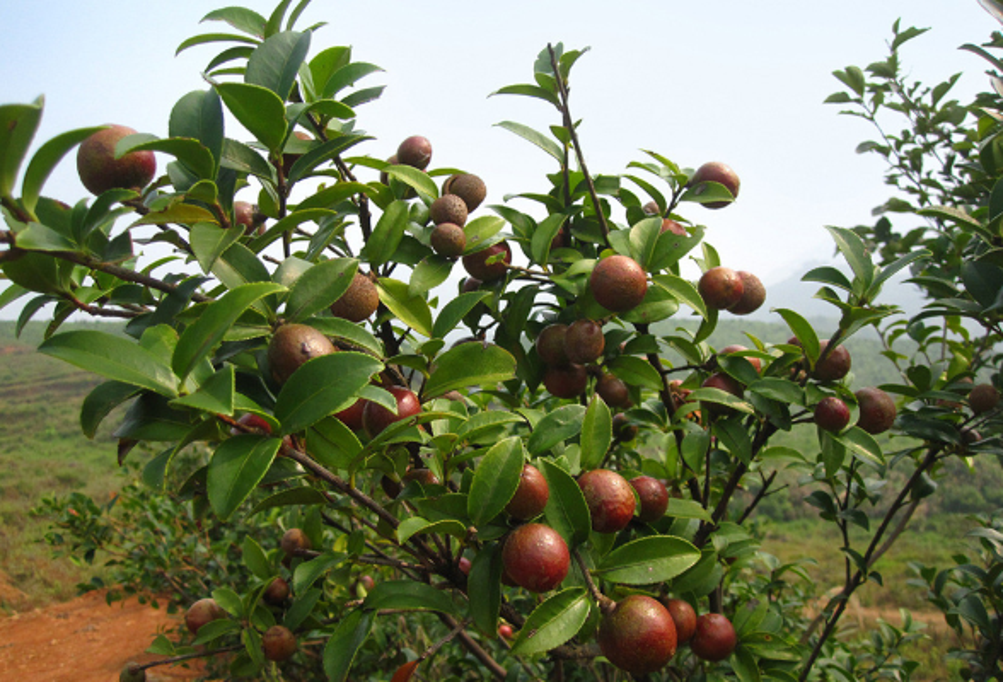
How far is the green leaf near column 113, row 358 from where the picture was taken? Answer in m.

0.303 metres from the camera.

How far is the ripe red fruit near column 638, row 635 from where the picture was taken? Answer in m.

0.355 metres from the camera.

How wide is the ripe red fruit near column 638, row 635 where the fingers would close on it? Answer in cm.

It's about 3.8 centimetres across.

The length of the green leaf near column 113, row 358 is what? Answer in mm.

57 millimetres end to end.

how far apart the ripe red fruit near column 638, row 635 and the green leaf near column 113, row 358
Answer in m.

Straight line: 0.274 metres.

